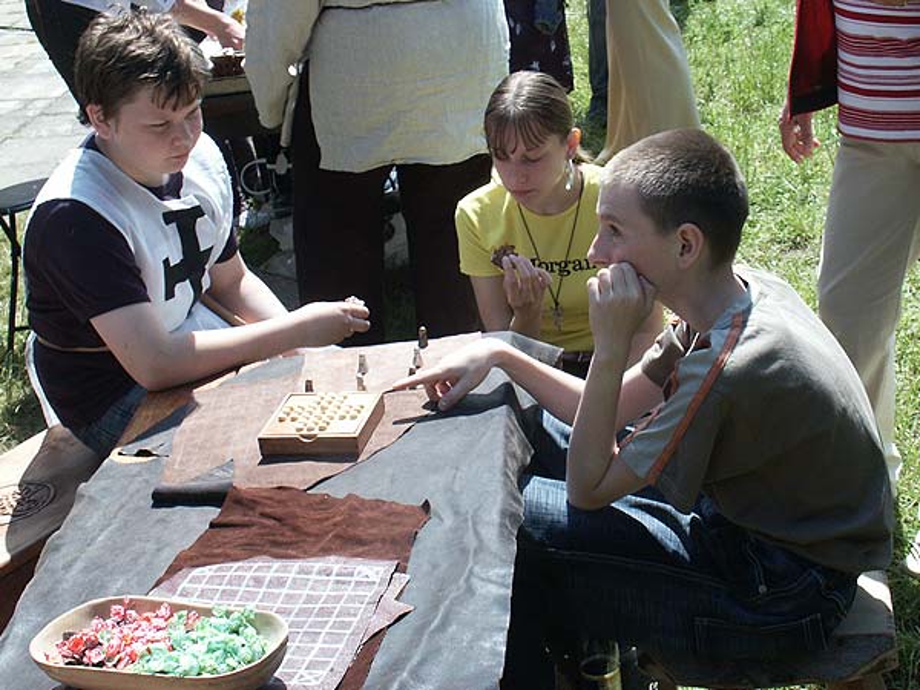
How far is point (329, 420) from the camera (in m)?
2.210
